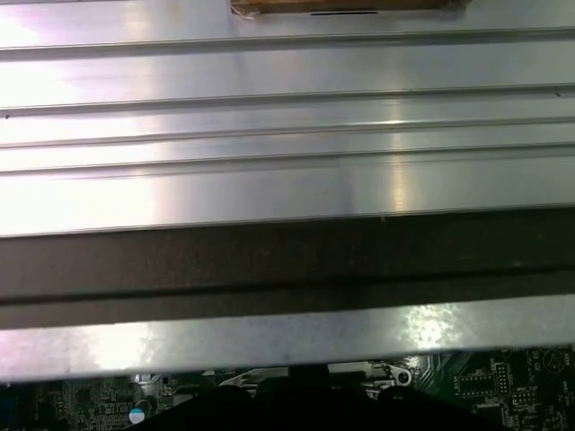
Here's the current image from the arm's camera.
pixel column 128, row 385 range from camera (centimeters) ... 19
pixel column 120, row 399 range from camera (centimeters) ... 18
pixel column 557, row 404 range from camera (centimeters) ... 19
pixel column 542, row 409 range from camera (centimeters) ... 19
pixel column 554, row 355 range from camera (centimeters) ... 19
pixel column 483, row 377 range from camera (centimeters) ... 19
